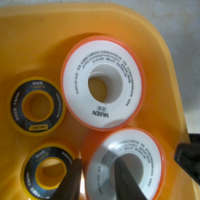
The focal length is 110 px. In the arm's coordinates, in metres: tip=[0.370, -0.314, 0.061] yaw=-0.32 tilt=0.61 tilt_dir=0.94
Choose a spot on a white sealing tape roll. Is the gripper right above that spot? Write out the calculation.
White sealing tape roll: at (149, 155)
Spot straight below the gripper: (100, 163)
Error right in the image: about 0.039 m
Error up in the image: about 0.008 m
Image right, in the arm's axes = (cos(yaw), sin(yaw)) = (cos(-0.32), sin(-0.32)) = (0.949, -0.315)
Image up, in the arm's axes = (-sin(yaw), cos(yaw)) = (0.315, 0.949)
Move = error right * image right + error up * image up = 0.039 * (0.949, -0.315) + 0.008 * (0.315, 0.949) = (0.040, -0.005) m
Target = tip + move = (0.370, -0.314) + (0.040, -0.005) = (0.410, -0.319) m
Distance to move = sqrt(0.040^2 + (-0.005)^2) = 0.040 m
Lined up (within 0.02 m)? 0.040 >= 0.02, so no
